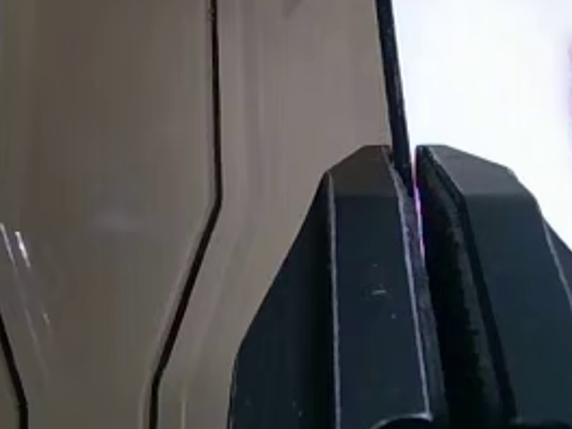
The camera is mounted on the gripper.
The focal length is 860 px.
Q1. How far does the camera sit from the surface at (380, 386), in inches?
A1. approx. 2.5 inches

Q2. does the camera sit more than 3 inches from the surface at (24, 399)
(yes/no)
A2. yes

Q3. Distance of the surface at (315, 384) from camera < 5 inches? (yes/no)
A3. yes

